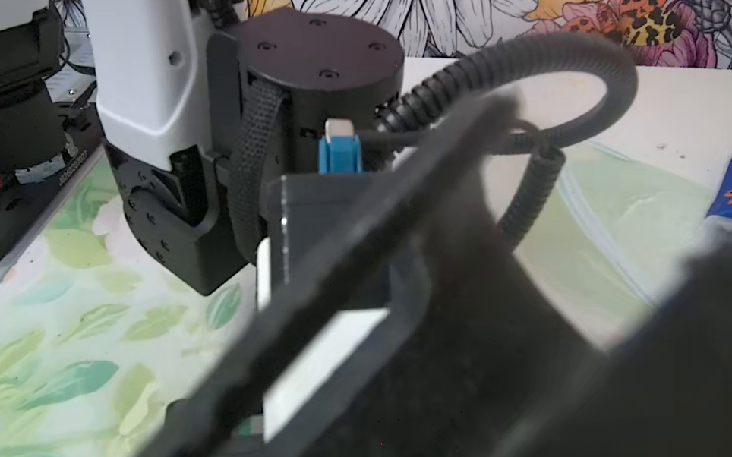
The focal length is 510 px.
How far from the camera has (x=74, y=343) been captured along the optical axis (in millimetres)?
298

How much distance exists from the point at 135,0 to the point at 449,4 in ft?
1.625

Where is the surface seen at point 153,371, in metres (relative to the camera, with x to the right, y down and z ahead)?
(-0.118, 0.073, 0.285)

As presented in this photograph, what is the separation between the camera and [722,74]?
0.578m

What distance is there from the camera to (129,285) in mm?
331

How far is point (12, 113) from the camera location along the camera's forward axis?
368 millimetres

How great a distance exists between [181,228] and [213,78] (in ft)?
0.214

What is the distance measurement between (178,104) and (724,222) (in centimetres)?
37.3

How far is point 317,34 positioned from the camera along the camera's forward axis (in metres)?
0.190

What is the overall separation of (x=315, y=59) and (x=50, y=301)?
25.1cm

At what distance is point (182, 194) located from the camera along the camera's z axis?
219 millimetres

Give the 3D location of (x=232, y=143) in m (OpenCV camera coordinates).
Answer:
(-0.054, -0.032, 0.207)

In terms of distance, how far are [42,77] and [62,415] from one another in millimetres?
242

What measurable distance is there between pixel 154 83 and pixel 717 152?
1.568 ft

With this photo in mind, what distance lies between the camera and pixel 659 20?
23.79 inches

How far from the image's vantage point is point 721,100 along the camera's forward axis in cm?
53.3

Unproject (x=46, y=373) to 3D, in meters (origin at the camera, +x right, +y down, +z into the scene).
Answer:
(-0.176, 0.074, 0.284)

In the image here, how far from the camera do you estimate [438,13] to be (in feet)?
2.014
